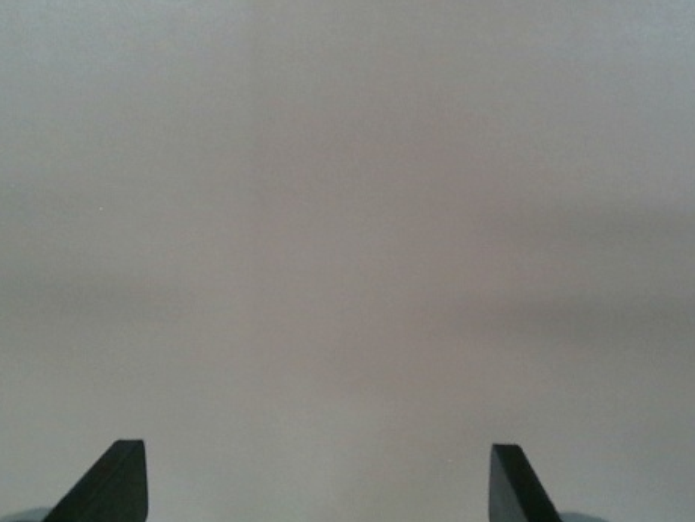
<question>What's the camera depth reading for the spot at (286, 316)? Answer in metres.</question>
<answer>~0.575 m</answer>
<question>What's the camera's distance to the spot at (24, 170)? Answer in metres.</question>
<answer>~0.542 m</answer>
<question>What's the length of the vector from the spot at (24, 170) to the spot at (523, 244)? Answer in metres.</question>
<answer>~0.466 m</answer>
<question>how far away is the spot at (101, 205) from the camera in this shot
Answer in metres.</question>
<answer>~0.549 m</answer>
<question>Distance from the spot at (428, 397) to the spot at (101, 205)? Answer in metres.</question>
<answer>~0.367 m</answer>
